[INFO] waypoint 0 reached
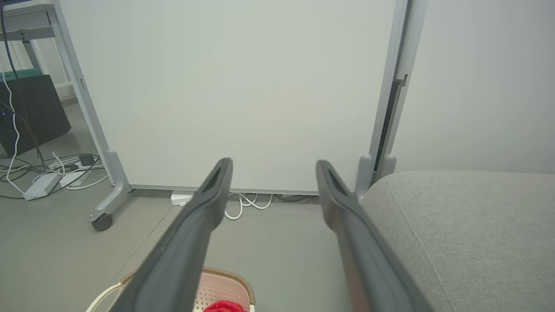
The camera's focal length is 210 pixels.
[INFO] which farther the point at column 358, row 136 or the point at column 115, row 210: point at column 115, row 210
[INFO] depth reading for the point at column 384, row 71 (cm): 59.1
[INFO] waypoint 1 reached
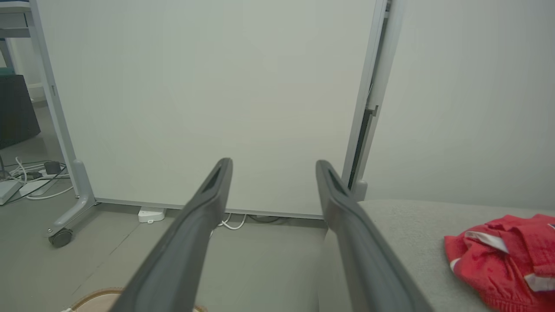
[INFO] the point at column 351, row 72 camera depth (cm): 59.8
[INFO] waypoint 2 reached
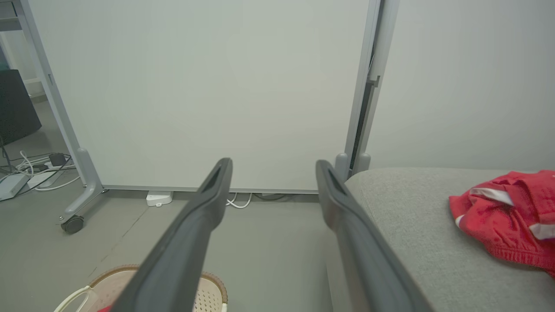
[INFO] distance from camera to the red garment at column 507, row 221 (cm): 23.3
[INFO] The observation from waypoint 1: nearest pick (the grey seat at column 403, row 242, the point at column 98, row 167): grey seat at column 403, row 242
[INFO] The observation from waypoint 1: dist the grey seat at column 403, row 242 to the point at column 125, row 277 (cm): 73.6
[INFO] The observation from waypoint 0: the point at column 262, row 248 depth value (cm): 68.1
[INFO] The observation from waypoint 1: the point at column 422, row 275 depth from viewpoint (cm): 26.9
